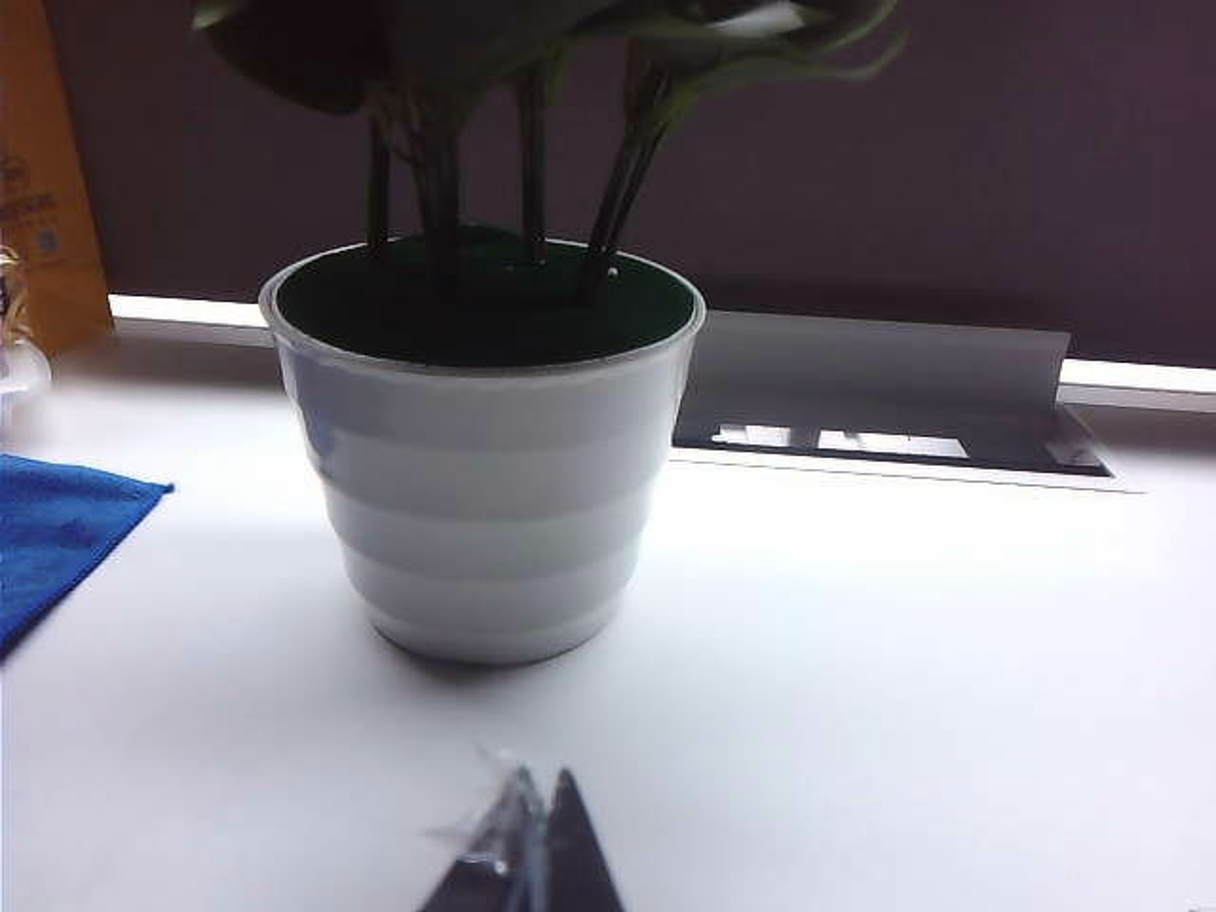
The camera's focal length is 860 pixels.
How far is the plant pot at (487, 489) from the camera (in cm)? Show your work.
True span ≈ 12.6 cm
Edges: (311, 455), (664, 461)
Span in pixels = √((664 − 311)² + (461 − 455)²) = 353 px
Depth = focal length × true span ÷ span in pixels = 860 × 12.6 ÷ 353 = 30.7 cm
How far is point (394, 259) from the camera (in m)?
0.34
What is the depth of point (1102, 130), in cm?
53.7
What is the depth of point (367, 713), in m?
0.31
